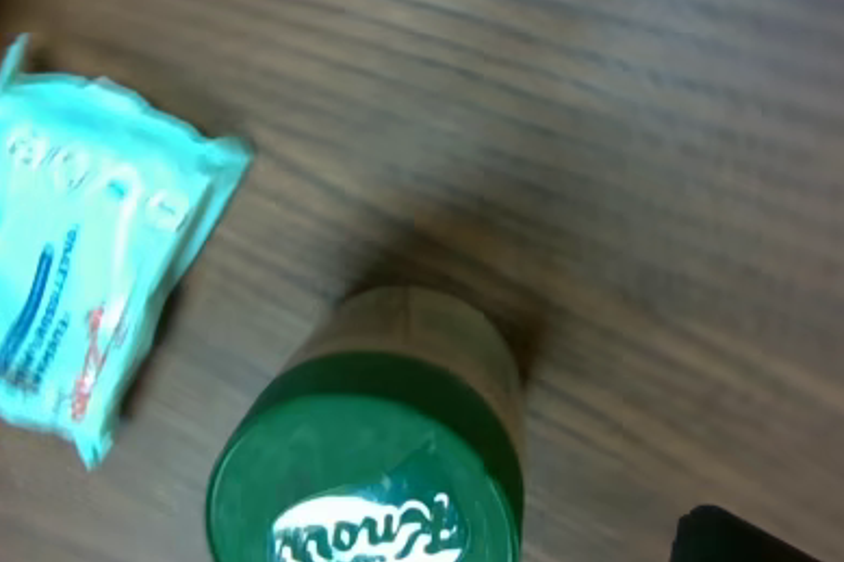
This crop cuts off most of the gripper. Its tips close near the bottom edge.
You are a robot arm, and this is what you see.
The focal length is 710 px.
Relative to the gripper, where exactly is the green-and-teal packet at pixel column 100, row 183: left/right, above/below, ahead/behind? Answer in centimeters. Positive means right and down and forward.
[-7, -1, +12]
